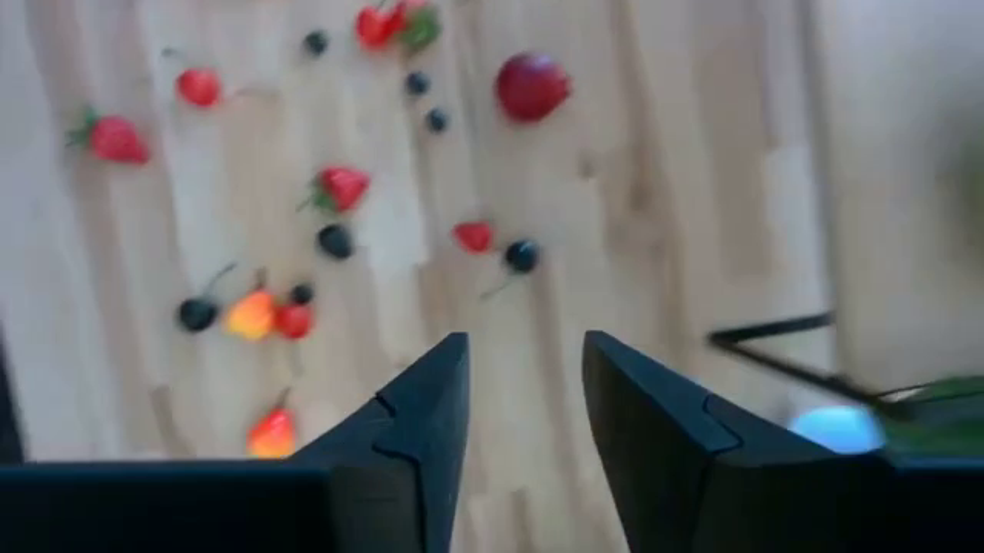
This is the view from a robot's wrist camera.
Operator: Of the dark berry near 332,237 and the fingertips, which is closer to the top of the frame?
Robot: The dark berry near 332,237 is nearer the top of the frame than the fingertips.
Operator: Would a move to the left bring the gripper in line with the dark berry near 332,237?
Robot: Yes.
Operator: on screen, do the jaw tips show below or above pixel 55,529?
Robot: In the image, the jaw tips are above pixel 55,529.
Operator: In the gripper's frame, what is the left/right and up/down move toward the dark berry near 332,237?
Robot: In the gripper frame, pointing the fingers straight at the dark berry near 332,237 calls for a shift of 12.1 cm left and 4.4 cm down.
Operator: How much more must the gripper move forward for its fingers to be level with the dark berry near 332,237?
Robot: In the pointing direction, the distance still to close between the jaws and the dark berry near 332,237 is 24.8 cm.
